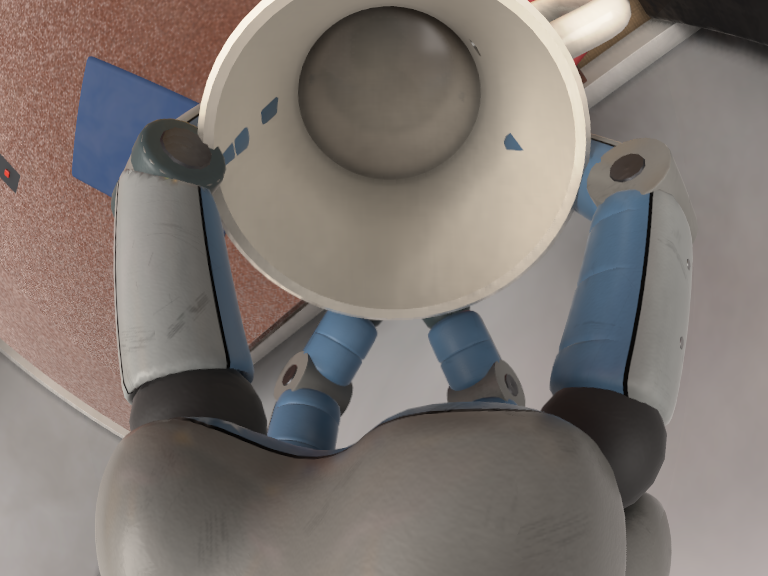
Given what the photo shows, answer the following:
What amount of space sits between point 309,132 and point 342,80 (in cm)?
2.8

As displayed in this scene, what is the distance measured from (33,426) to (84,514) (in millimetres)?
548

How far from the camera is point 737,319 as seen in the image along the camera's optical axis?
253mm

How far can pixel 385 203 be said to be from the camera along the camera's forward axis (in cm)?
15.7

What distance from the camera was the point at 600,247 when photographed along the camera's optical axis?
63 mm

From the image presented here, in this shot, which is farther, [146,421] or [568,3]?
[568,3]

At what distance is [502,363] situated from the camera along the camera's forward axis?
134 mm

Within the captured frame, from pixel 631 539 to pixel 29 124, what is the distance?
629 millimetres

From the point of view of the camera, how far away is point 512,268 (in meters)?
0.099

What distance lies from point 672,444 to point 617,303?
1.008 feet

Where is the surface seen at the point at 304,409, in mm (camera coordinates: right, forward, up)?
(-25, 119, -38)

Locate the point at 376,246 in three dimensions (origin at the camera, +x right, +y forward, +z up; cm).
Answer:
(-0.2, 13.1, 1.4)

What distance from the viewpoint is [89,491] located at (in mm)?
1513

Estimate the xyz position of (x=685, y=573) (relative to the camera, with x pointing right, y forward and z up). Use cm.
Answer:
(21.9, 17.2, -20.8)

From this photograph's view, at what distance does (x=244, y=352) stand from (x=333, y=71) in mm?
132

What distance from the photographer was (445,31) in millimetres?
135

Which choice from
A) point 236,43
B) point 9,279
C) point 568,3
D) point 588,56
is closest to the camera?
point 236,43

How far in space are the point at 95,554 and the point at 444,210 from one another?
7.887 ft

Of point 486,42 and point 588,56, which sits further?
point 588,56

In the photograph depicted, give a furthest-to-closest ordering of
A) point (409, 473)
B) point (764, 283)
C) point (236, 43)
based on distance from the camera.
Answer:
1. point (764, 283)
2. point (236, 43)
3. point (409, 473)

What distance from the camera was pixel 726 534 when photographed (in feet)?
0.546

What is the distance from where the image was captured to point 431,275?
0.116m

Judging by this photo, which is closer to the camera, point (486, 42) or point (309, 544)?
point (309, 544)
